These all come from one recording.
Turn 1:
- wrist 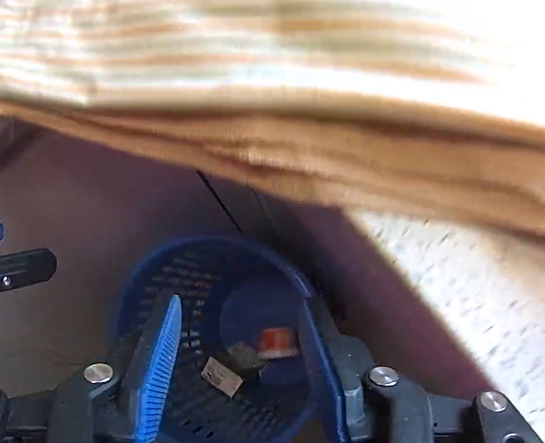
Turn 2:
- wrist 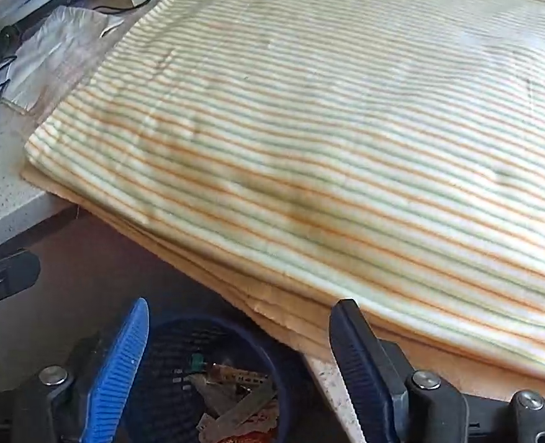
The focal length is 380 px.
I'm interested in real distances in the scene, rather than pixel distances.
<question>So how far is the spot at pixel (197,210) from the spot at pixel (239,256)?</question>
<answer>4.9cm</answer>
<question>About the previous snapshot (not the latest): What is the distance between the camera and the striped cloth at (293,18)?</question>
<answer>14.2cm</answer>
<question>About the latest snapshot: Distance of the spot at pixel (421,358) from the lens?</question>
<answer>17.6cm</answer>
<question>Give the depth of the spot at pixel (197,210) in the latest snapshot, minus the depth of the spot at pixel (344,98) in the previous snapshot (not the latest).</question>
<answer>13.5cm</answer>
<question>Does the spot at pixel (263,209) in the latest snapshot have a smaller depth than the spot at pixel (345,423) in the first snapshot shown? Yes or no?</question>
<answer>No</answer>
